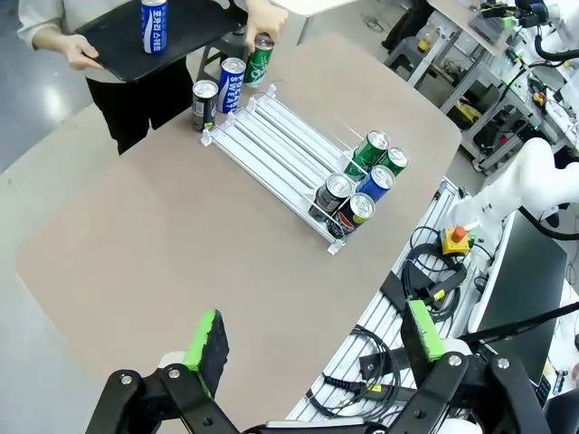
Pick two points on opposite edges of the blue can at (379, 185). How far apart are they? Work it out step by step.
Real span ≈ 4.9 cm
Endpoints: (367, 175), (386, 192)
Span in pixels = √((386 - 367)² + (192 - 175)²) = 25 px
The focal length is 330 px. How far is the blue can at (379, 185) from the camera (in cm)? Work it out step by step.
Distance from the camera = focal length · real span / span in pixels = 330 · 4.9 / 25 = 64.7 cm
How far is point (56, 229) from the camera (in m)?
0.533
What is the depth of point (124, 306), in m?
0.521
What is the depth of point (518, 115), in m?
2.061
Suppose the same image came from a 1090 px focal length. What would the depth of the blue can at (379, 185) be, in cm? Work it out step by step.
Distance from the camera = focal length · real span / span in pixels = 1090 · 4.9 / 25 = 213.6 cm
